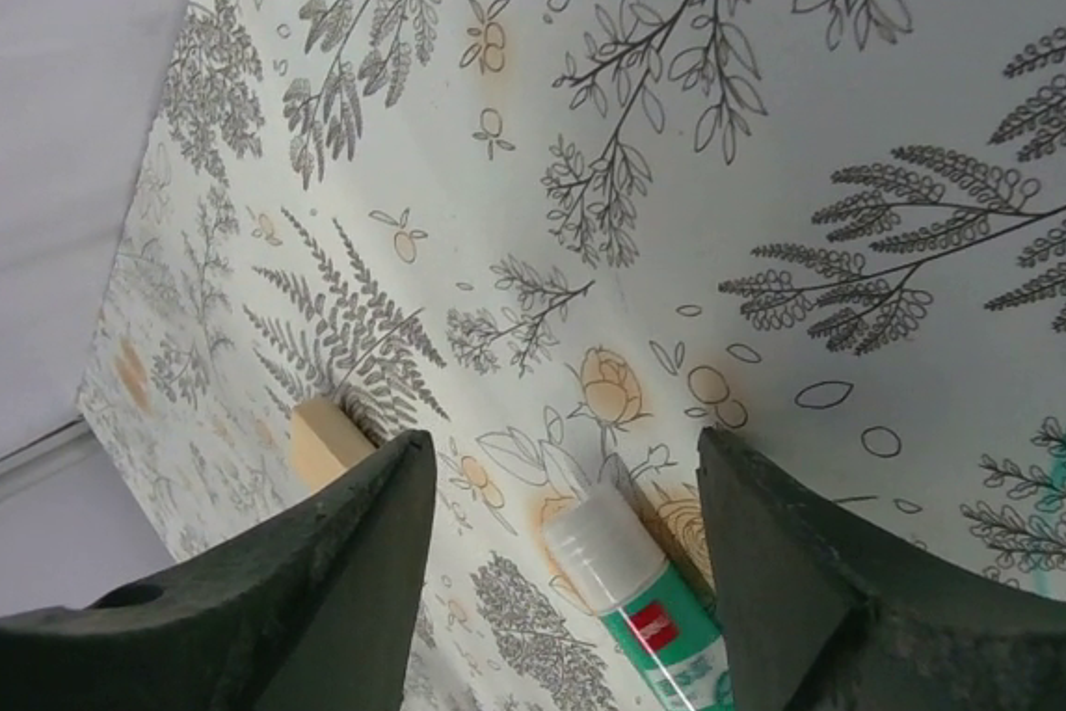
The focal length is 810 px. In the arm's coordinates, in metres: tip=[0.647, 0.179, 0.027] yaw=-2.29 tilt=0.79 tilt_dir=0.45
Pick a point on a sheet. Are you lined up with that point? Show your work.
Sheet: at (845, 174)
Going straight down, the gripper lands at: (632, 398)
Gap right in the image ≈ 0.035 m
Gap up in the image ≈ 0.057 m
Image right, in the arm's axes = (cos(yaw), sin(yaw)) = (cos(-2.29), sin(-2.29)) = (-0.659, -0.752)
Image up, in the arm's axes = (-sin(yaw), cos(yaw)) = (0.752, -0.659)
Move = gap right × image right + gap up × image up = 0.035 × (-0.659, -0.752) + 0.057 × (0.752, -0.659) = (0.020, -0.064) m
Target = tip + move = (0.647, 0.179) + (0.020, -0.064) = (0.667, 0.115) m
Distance to move = √(0.020² + (-0.064)²) = 0.067 m
Lined up (within 0.02 m)? 0.067 ≥ 0.02, so no
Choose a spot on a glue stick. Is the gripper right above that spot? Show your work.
Glue stick: at (611, 559)
Going straight down, the gripper lands at: (632, 398)
Gap right in the image ≈ 0.004 m
Gap up in the image ≈ -0.035 m
Image right, in the arm's axes = (cos(yaw), sin(yaw)) = (cos(-2.29), sin(-2.29)) = (-0.659, -0.752)
Image up, in the arm's axes = (-sin(yaw), cos(yaw)) = (0.752, -0.659)
Move = gap right × image right + gap up × image up = 0.004 × (-0.659, -0.752) + (-0.035) × (0.752, -0.659) = (-0.029, 0.020) m
Target = tip + move = (0.647, 0.179) + (-0.029, 0.020) = (0.618, 0.199) m
Distance to move = √((-0.029)² + 0.020²) = 0.035 m
Lined up (within 0.02 m)? 0.035 ≥ 0.02, so no
